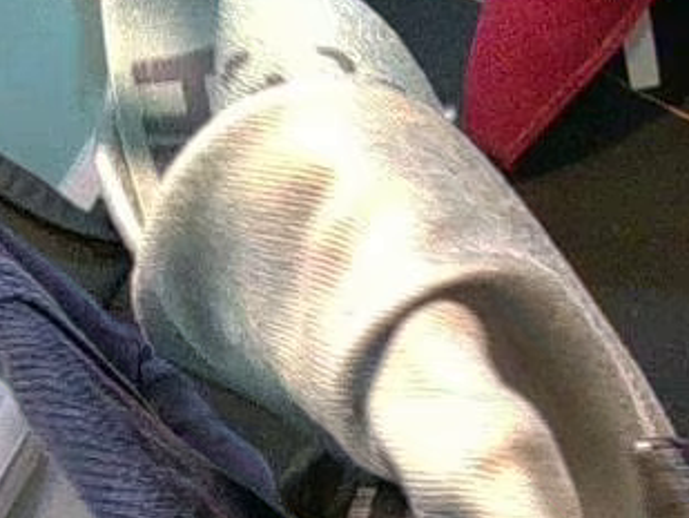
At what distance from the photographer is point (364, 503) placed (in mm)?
79

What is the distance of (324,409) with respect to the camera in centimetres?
8.6

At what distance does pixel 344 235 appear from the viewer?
0.09 metres

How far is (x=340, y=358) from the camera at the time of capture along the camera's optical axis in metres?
0.08

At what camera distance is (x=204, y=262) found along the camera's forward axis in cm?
10.1

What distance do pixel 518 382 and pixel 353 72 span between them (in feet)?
0.19

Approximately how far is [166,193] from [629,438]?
5.3 centimetres

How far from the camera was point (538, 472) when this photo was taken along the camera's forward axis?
0.07 metres

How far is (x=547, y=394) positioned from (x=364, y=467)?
19 mm

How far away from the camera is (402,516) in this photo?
0.251ft

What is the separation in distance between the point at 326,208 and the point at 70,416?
4.9 cm

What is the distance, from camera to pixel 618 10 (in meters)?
1.17

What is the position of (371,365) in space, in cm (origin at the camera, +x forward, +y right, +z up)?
(8.0, 0.2, -0.9)

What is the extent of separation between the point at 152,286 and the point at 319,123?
0.03m

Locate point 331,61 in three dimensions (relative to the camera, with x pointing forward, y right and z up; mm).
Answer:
(126, -1, 26)

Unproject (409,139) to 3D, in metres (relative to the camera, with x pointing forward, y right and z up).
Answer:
(0.094, 0.007, 0.012)

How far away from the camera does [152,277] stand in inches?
4.26

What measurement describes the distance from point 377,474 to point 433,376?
0.01 m
